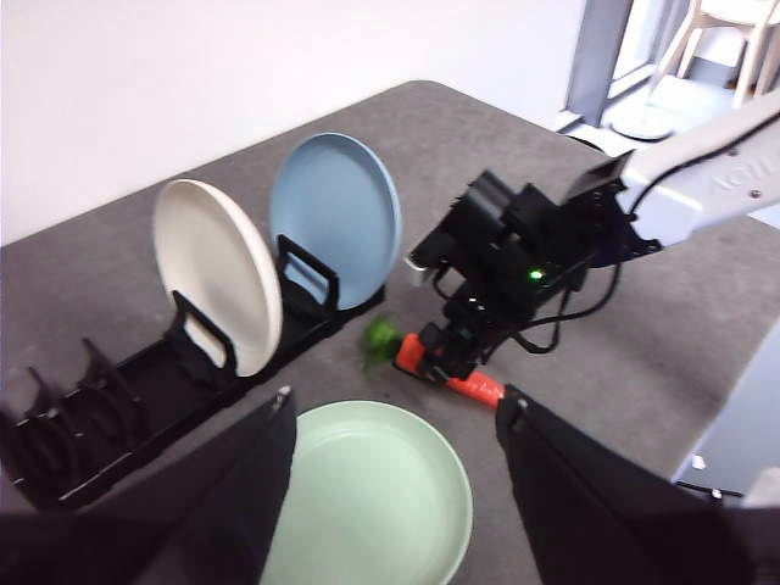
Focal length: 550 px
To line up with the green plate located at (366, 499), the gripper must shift left.
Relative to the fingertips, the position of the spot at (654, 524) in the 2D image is lower.
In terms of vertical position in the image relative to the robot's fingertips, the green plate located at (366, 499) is further down.
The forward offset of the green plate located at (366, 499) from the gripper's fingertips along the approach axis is 0.292 meters.
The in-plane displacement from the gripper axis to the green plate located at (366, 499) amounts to 0.030 meters left and 0.280 meters down.
